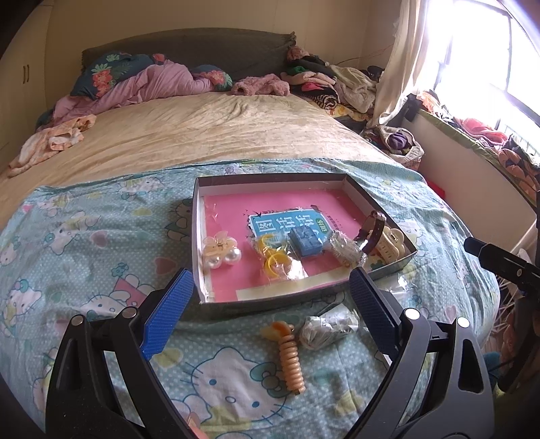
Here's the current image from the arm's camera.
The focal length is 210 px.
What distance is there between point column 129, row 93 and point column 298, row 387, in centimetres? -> They're about 154.0 centimetres apart.
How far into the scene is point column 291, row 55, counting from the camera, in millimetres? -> I'd estimate 1539 millimetres.
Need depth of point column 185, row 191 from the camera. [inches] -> Maybe 13.7 inches.
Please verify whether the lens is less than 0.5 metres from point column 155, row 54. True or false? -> false
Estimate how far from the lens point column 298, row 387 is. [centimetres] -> Point column 298, row 387 sits about 14.1 centimetres away.
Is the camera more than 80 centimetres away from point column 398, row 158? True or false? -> true
